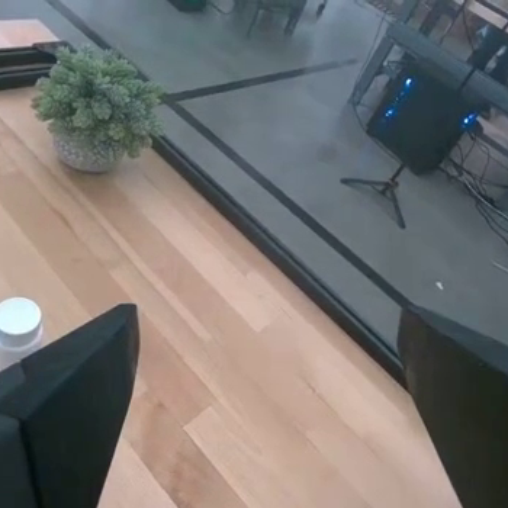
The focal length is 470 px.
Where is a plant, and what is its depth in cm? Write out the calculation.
Location: (96, 102)
Endpoints: (49, 77), (160, 126)
Size in pixels = √((160 − 49)² + (126 − 77)²) = 121 px
True size ≈ 13.6 cm
Depth = focal length × true size ÷ size in pixels = 470 × 13.6 ÷ 121 = 52.8 cm
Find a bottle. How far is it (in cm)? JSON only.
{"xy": [18, 314], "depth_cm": 37.6}
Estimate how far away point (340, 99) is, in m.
3.14
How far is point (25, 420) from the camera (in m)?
0.06
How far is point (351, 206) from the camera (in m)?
2.35
